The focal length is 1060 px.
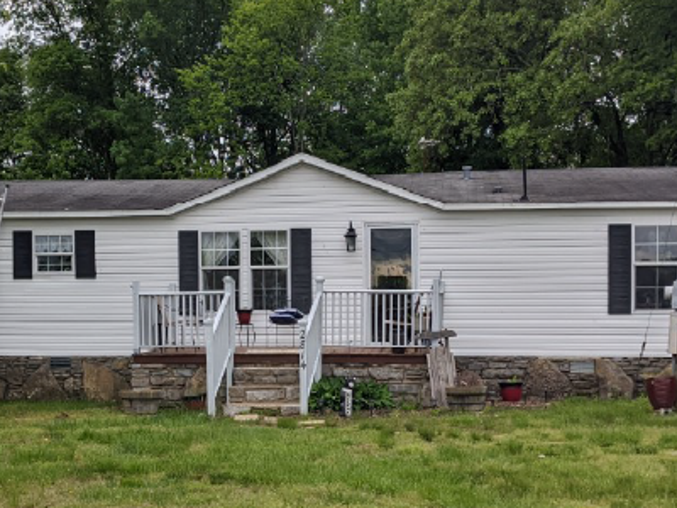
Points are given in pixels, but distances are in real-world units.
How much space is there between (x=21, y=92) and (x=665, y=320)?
24462 millimetres

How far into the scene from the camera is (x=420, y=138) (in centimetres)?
2791

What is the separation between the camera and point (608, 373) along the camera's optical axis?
52.5 ft

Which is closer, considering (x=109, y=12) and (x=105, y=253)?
(x=105, y=253)

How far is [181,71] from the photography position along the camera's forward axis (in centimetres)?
3039

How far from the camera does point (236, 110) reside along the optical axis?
107 feet

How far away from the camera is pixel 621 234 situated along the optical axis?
15.9 meters

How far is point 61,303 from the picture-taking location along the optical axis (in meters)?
16.6

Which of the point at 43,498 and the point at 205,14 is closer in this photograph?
the point at 43,498

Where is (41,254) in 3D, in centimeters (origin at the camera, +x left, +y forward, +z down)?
(475, 1667, 1)

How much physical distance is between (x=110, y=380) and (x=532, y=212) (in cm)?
705

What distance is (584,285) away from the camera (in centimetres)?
1602

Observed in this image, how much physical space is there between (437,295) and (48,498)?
733 cm

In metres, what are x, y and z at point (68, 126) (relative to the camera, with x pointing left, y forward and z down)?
(8.27, 31.96, -3.92)

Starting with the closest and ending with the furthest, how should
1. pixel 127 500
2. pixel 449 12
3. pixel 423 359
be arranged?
pixel 127 500
pixel 423 359
pixel 449 12

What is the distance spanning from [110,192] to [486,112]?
13.3 meters

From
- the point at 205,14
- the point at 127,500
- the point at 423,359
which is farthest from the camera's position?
the point at 205,14

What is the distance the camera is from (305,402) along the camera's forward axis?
13.3m

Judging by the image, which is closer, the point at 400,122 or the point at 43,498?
the point at 43,498

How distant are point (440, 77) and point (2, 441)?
62.4 feet

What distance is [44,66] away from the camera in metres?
31.4

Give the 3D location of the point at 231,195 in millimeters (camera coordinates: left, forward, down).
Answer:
(1652, 16167, -898)

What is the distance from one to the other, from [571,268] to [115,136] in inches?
790
